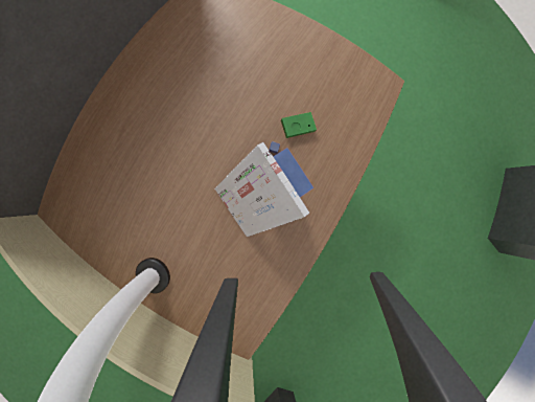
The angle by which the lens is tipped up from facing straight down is 5 degrees.
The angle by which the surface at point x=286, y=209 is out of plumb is 31 degrees.
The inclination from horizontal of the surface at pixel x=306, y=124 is 0 degrees.
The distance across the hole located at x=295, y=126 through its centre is 2 cm.
